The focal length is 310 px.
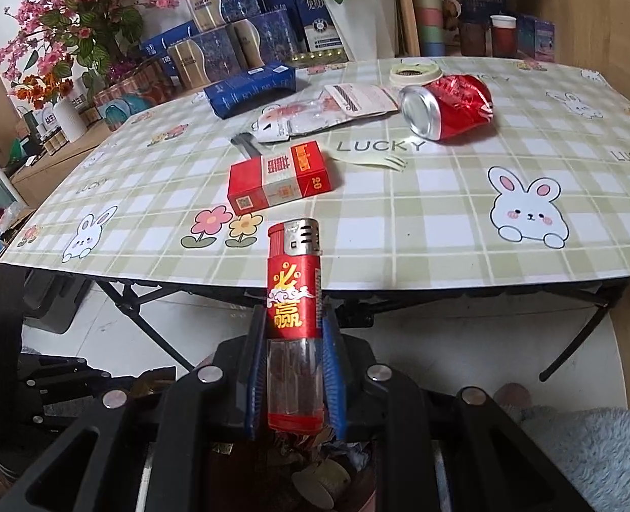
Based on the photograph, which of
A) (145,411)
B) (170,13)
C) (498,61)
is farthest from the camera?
(170,13)

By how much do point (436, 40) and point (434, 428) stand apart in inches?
29.63

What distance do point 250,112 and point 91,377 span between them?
16.94 inches

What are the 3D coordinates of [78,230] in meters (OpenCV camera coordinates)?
(-0.324, -0.030, 0.338)

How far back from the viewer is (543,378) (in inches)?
20.00

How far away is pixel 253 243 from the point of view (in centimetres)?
24.7

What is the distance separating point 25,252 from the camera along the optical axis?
0.35 metres

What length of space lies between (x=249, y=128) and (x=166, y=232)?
8.24 inches

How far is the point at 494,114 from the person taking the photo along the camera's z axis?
12.51 inches

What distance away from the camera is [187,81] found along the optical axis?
2.736 ft

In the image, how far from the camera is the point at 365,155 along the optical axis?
299 millimetres

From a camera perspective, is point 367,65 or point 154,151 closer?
point 154,151

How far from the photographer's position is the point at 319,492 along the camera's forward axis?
1.228 ft

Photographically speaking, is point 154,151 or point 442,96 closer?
point 442,96

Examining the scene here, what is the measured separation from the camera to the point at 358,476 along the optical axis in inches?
15.77

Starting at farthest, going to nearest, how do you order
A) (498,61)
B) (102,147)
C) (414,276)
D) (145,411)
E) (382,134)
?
(102,147) → (498,61) → (382,134) → (414,276) → (145,411)

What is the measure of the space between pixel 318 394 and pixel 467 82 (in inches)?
13.29

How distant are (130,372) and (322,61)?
39.39 inches

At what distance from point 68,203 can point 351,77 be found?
0.55 m

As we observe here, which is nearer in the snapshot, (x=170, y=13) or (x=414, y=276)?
(x=414, y=276)

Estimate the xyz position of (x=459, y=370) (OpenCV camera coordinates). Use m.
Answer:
(0.317, 0.251, 0.595)

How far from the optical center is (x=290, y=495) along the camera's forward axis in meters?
0.40

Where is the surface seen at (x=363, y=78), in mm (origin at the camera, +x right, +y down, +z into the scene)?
(87, -299, 466)
